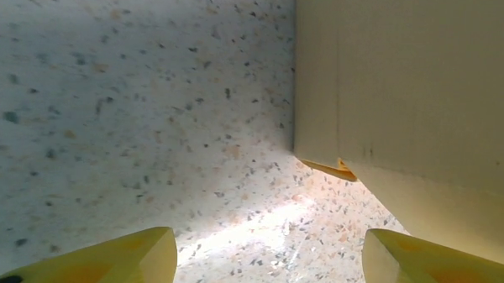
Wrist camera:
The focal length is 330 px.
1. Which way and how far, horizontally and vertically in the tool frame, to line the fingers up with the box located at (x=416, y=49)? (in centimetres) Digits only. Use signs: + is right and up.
(3.7, 5.2)
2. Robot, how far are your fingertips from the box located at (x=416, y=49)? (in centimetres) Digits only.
6.6
